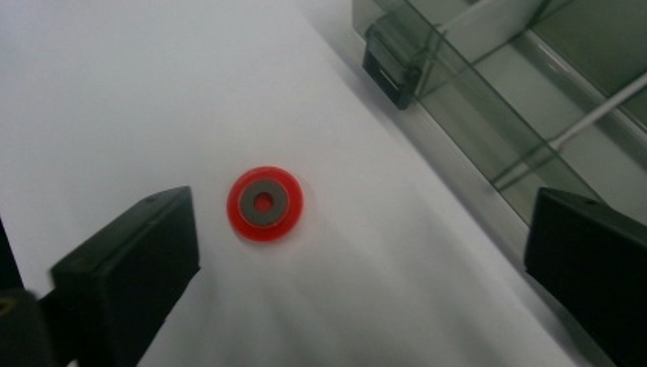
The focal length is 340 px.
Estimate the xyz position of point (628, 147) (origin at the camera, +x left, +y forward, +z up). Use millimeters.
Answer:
(-120, 133, 14)

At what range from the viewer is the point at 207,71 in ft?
0.515

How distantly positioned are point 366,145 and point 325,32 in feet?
0.199

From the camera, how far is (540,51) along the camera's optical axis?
0.147 m

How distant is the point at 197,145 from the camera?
14.6cm

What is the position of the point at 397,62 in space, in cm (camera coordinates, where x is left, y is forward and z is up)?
(-2.6, 12.1, 4.3)

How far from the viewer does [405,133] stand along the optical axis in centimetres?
14.2

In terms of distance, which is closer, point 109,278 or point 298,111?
point 109,278

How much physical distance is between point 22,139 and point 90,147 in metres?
0.032

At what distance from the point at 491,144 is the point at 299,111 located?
0.254ft

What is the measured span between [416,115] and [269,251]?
0.082 meters

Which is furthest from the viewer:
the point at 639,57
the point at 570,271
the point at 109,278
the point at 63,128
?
the point at 63,128

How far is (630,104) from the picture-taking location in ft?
0.428

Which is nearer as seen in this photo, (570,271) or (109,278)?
(109,278)

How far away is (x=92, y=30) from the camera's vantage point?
0.550 feet

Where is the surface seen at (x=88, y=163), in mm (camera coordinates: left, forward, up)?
(100, 146, 9)

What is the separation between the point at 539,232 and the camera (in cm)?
8.6

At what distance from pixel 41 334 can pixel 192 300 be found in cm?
7.8

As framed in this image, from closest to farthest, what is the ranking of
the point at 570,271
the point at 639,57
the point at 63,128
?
the point at 570,271
the point at 639,57
the point at 63,128

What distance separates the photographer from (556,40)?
0.142 meters

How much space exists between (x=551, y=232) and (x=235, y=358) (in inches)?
4.20

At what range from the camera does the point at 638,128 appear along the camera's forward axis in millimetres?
133

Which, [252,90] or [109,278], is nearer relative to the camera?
[109,278]
